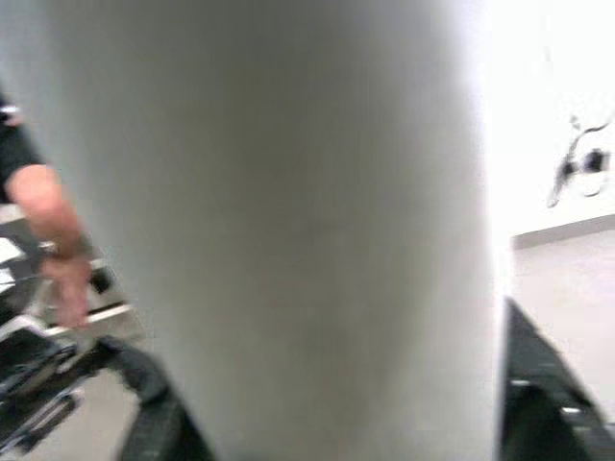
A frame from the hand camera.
Query: Depth reading at the leg at <289, 221>? A rough figure will do.
Result: 5 cm from the camera.
Query: Tell me how far into the scene the spot at pixel <291, 127> sits, measured from the camera. A rough figure will do.
Result: 5 cm from the camera.
Query: Estimate how far from the lens the spot at pixel <272, 113> is. A rough figure will do.
Result: Estimated at 5 cm.
Query: Calculate the distance from the spot at pixel <356, 202> to the leg at <289, 221>. A rough figure will do.
Result: About 1 cm apart.
Query: how far between the spot at pixel <291, 266> and the spot at pixel <272, 113>
A rough figure will do.
Result: Close to 2 cm.
Query: The spot at pixel <150, 230> from the spot at pixel <271, 222>, distance? A rough figure will do.
Result: Somewhere around 2 cm.
Query: Given 10 cm, is the spot at pixel <280, 254> nearer the camera than that? Answer yes or no.
Result: Yes.
Query: Is the spot at pixel <150, 230> out past 10 cm from the camera? Answer yes or no.
Result: No.
